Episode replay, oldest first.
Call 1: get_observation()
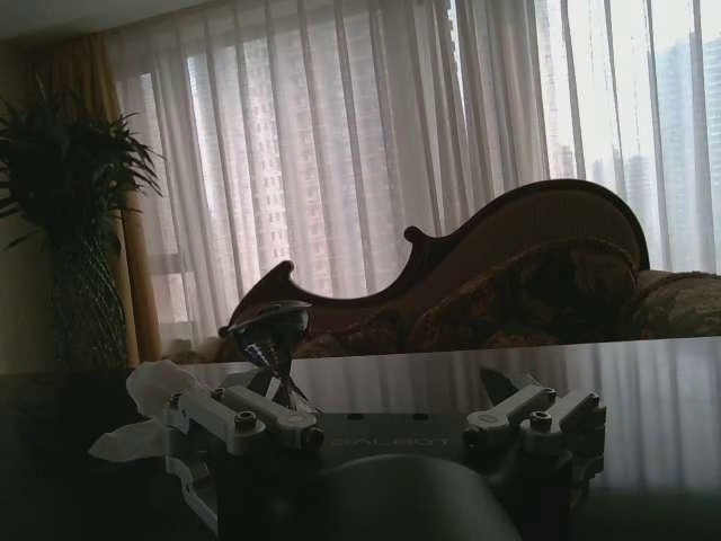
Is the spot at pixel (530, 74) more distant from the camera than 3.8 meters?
no
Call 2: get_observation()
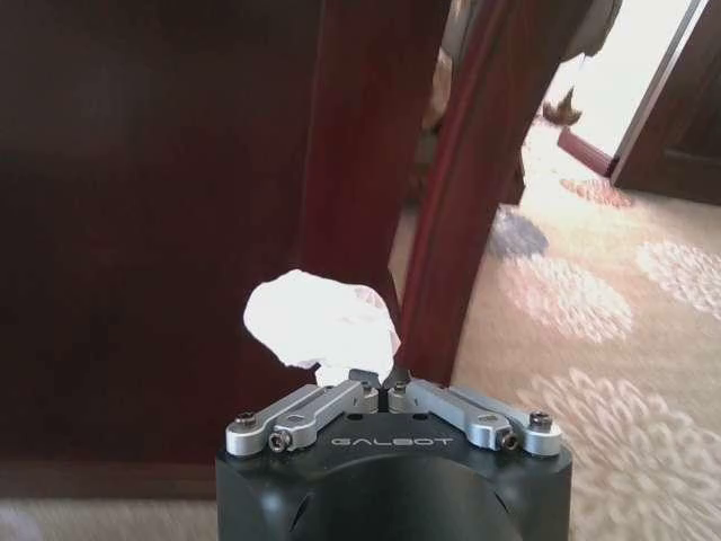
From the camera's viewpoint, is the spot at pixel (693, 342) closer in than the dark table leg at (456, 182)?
no
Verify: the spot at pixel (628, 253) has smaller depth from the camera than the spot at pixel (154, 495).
no
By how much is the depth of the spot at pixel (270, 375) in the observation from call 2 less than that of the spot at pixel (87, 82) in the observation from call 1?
1.88 meters
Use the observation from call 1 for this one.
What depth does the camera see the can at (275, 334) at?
about 0.27 meters
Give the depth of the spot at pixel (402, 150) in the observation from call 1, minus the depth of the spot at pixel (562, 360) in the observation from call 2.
1.41 meters
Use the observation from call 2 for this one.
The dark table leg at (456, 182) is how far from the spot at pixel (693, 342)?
about 0.93 meters
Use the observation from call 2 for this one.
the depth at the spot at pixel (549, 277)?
about 1.13 meters
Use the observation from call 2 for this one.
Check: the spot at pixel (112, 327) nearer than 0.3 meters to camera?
no
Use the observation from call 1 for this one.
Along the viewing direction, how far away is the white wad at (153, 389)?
about 0.33 meters
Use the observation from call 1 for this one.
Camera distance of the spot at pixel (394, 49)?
about 2.25 meters
